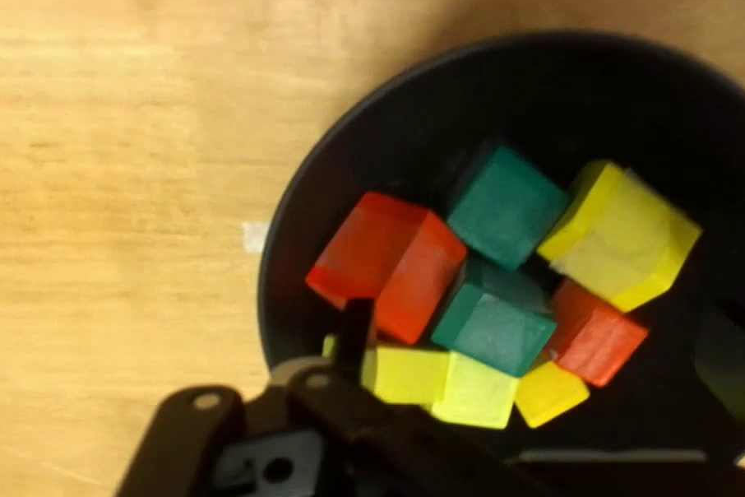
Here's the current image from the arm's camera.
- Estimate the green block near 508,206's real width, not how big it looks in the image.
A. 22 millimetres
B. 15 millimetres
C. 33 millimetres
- C.
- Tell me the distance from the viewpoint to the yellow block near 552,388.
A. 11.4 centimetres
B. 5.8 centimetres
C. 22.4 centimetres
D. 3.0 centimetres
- C.
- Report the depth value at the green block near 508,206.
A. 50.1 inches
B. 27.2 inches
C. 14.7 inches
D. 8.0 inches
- D.
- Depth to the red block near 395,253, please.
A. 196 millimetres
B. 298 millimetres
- A.
